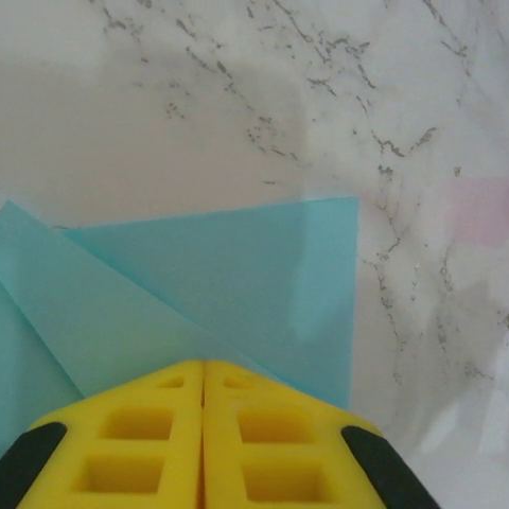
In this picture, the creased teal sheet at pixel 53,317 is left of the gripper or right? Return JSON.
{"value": "left"}

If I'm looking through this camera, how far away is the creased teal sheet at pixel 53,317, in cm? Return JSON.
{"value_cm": 7.3}

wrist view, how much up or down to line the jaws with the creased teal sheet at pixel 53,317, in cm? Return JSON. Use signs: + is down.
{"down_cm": -2.7}

